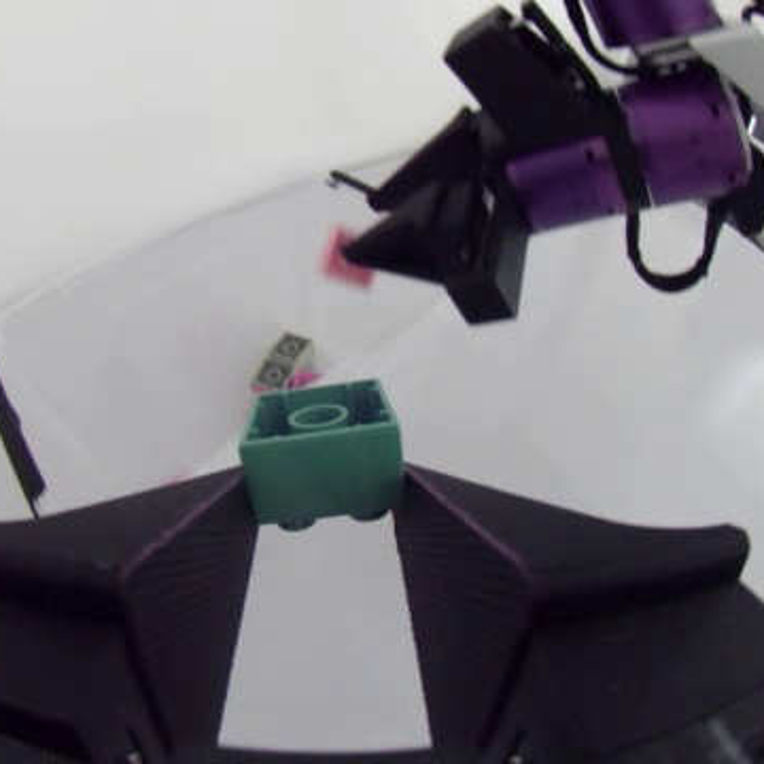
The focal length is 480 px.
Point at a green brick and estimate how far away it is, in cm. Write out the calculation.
Location: (321, 450)
Endpoints: (242, 465), (402, 446)
Span in pixels = √((402 − 242)² + (465 − 446)²) = 161 px
Physical span ≈ 3.2 cm
Depth = focal length × physical span ÷ span in pixels = 480 × 3.2 ÷ 161 = 9.5 cm
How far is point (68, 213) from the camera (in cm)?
50.8
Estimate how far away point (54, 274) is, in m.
0.544
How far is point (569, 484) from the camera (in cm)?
36.1
